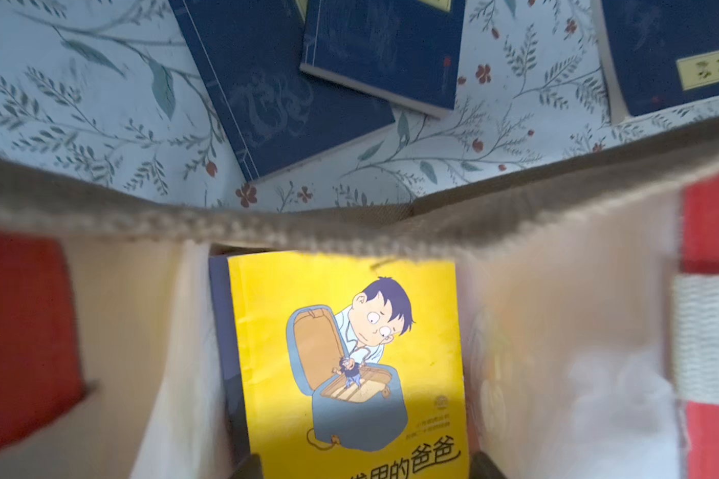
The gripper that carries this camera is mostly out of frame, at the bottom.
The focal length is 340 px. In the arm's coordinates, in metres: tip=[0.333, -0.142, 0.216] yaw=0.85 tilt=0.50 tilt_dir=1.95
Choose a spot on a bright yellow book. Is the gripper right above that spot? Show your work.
Bright yellow book: at (348, 327)
Where the gripper would land: (318, 364)
Error right in the image: about 0.016 m
Error up in the image: about 0.020 m
Image right, in the arm's axes = (cos(yaw), sin(yaw)) = (cos(0.85), sin(0.85)) = (0.660, 0.751)
Image up, in the arm's axes = (-sin(yaw), cos(yaw)) = (-0.751, 0.660)
Move = error right * image right + error up * image up = 0.016 * (0.660, 0.751) + 0.020 * (-0.751, 0.660) = (-0.004, 0.025) m
Target = tip + move = (0.333, -0.142) + (-0.004, 0.025) = (0.329, -0.117) m
Length of the move = sqrt((-0.004)^2 + 0.025^2) = 0.025 m
Lined up (within 0.02 m)? 0.025 >= 0.02, so no
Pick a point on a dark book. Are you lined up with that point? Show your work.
Dark book: at (385, 16)
Where the gripper would land: (318, 364)
Error right in the image: about 0.063 m
Error up in the image: about 0.238 m
Image right, in the arm's axes = (cos(yaw), sin(yaw)) = (cos(0.85), sin(0.85)) = (0.660, 0.751)
Image up, in the arm's axes = (-sin(yaw), cos(yaw)) = (-0.751, 0.660)
Move = error right * image right + error up * image up = 0.063 * (0.660, 0.751) + 0.238 * (-0.751, 0.660) = (-0.137, 0.204) m
Target = tip + move = (0.333, -0.142) + (-0.137, 0.204) = (0.196, 0.062) m
Length of the move = sqrt((-0.137)^2 + 0.204^2) = 0.246 m
Lined up (within 0.02 m)? 0.246 >= 0.02, so no
